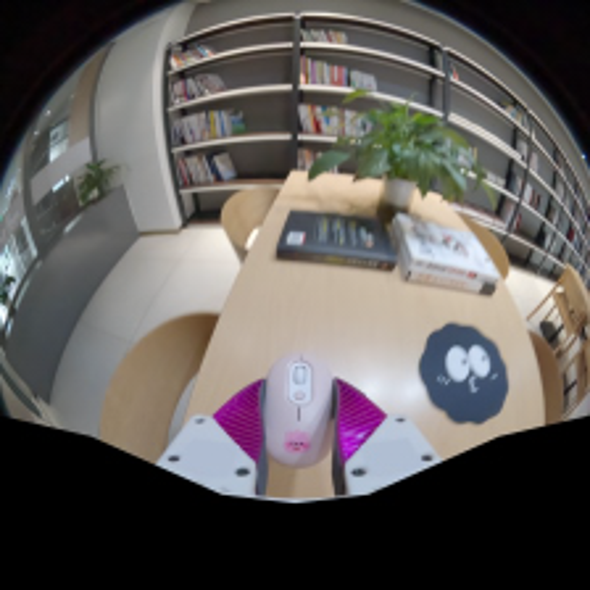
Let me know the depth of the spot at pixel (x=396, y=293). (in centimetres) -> 41.3 cm
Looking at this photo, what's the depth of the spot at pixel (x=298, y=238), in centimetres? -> 48.2 cm
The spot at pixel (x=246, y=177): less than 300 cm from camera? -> yep
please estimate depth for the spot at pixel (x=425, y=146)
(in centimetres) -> 38.4 cm
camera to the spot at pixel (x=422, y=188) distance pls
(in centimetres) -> 40.9 cm
